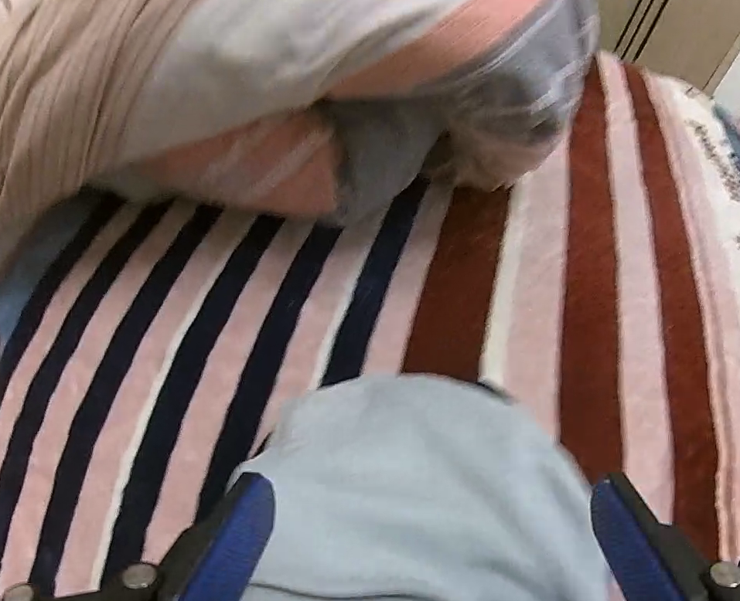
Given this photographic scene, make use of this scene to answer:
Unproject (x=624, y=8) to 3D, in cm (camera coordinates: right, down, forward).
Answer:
(92.9, -118.5, 140.1)

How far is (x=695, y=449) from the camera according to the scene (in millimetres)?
393

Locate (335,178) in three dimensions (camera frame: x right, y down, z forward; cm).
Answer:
(-3.4, -11.3, 43.1)

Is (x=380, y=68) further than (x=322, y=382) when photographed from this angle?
No

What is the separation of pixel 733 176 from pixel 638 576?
1.01m

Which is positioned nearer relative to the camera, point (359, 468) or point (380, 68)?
point (359, 468)

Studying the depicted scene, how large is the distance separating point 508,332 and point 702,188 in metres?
0.56

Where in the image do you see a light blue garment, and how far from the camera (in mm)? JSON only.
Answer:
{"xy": [412, 571], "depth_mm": 185}

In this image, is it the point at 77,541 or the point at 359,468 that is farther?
the point at 77,541

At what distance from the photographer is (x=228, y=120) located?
1.123ft

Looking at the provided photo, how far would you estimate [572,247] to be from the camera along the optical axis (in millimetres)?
550

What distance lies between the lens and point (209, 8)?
26.6 centimetres

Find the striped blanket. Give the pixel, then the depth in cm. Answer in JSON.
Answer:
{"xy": [514, 293], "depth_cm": 49.8}

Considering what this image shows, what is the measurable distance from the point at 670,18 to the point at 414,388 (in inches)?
77.01

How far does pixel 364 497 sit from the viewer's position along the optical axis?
0.22 meters

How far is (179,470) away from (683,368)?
0.53 meters

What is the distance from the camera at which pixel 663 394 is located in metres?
0.43

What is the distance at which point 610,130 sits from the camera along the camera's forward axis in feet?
2.42

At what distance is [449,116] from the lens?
1.374 ft

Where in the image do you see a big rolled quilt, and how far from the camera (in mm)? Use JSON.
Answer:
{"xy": [250, 28], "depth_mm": 276}
